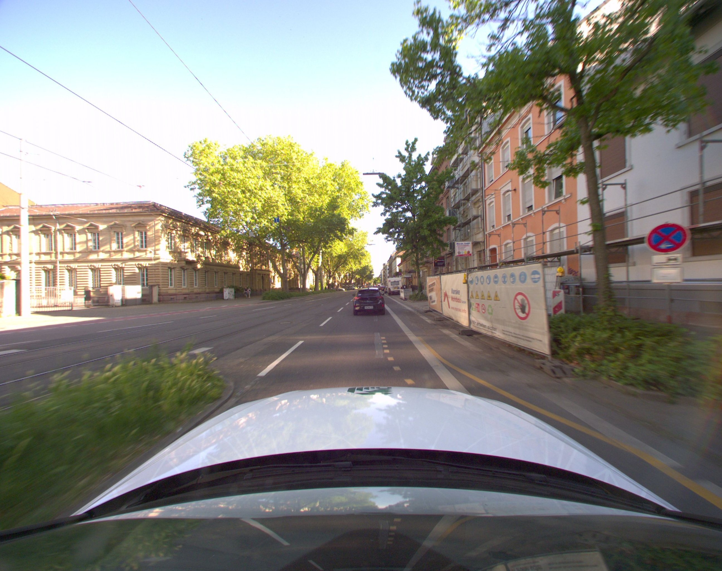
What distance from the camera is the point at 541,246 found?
13.9 m

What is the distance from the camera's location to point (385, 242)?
27.5 metres

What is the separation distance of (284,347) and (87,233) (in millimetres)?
38308

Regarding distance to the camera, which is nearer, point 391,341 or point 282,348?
point 282,348

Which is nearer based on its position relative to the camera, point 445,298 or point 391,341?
point 391,341

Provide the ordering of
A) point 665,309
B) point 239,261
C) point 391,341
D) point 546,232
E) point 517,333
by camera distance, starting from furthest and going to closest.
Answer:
point 239,261, point 546,232, point 665,309, point 391,341, point 517,333

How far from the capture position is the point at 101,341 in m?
8.66

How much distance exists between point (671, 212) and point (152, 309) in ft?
108

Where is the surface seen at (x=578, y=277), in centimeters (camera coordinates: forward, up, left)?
(1105, 26, -870)

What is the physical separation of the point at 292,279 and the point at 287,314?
204 ft

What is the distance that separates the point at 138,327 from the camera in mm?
11877

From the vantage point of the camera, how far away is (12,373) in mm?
5425

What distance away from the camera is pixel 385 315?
14.2 m

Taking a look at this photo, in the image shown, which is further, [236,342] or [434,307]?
[434,307]

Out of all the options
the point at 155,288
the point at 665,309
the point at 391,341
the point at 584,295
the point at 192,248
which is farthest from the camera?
the point at 192,248

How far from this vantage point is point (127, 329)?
11.3 meters

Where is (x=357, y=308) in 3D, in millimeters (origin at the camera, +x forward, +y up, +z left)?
(13832, -1254, 443)

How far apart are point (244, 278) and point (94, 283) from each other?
21.0m

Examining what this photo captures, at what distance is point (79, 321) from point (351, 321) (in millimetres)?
16824

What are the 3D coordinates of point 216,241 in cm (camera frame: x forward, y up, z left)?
(4146, 651, 2294)

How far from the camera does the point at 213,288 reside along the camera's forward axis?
40.7 meters

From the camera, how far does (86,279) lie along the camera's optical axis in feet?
99.9

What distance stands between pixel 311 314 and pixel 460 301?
8.97 meters
